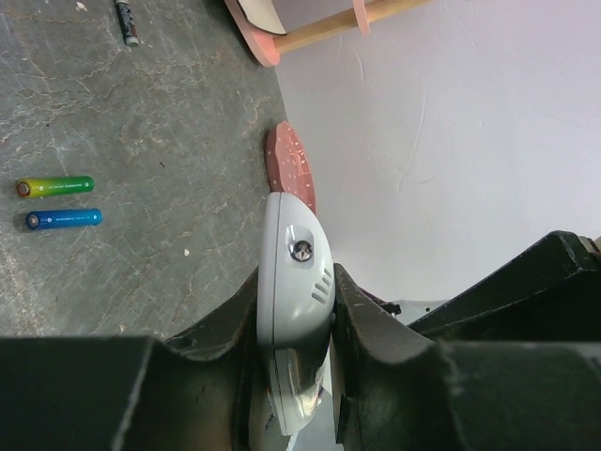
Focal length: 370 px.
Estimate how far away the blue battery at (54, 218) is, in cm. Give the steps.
True span ~ 4.1 cm
Opposite edges: (25, 221), (101, 215)
Span in the image = sqrt((101 - 25)**2 + (221 - 215)**2) = 76 px
Depth = focal length * true span / span in the image = 370 * 4.1 / 76 = 20.0 cm
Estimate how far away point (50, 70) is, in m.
0.230
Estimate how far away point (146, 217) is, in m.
0.288
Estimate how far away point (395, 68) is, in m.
0.718
